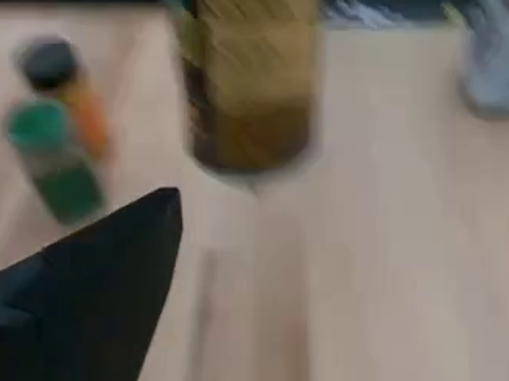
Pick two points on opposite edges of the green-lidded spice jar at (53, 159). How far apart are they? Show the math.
Actual span ≈ 4.0 cm
Endpoints: (28, 173), (79, 147)
Span in pixels = √((79 − 28)² + (173 − 147)²) = 57 px
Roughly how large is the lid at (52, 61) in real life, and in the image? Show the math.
Actual span ≈ 4.0 cm
Endpoints: (25, 75), (73, 51)
Span in pixels = √((73 − 25)² + (75 − 51)²) = 54 px
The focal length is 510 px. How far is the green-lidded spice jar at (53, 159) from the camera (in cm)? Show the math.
Depth = focal length × actual span ÷ span in pixels = 510 × 4.0 ÷ 57 = 35.8 cm
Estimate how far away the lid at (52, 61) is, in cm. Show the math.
Depth = focal length × actual span ÷ span in pixels = 510 × 4.0 ÷ 54 = 37.8 cm
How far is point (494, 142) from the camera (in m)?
0.30
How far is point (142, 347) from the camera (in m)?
0.09
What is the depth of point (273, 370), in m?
0.35
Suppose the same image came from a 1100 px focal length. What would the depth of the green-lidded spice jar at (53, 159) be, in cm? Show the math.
Depth = focal length × actual span ÷ span in pixels = 1100 × 4.0 ÷ 57 = 77.2 cm
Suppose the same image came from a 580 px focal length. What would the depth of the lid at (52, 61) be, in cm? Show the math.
Depth = focal length × actual span ÷ span in pixels = 580 × 4.0 ÷ 54 = 43.0 cm
